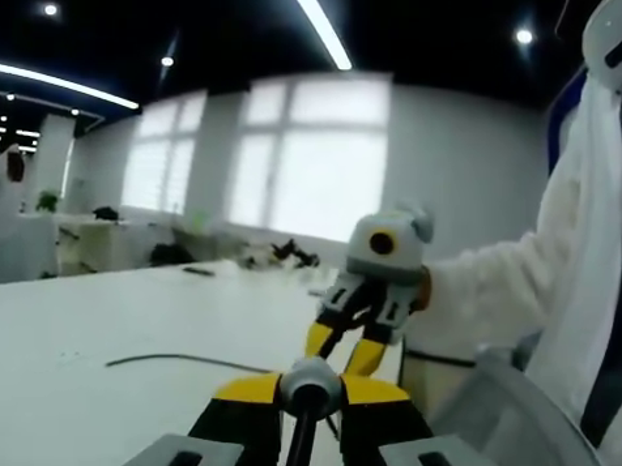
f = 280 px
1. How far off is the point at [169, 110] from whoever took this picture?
329 centimeters.
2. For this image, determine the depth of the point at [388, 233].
25 centimeters.
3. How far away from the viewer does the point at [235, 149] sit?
291 centimeters.
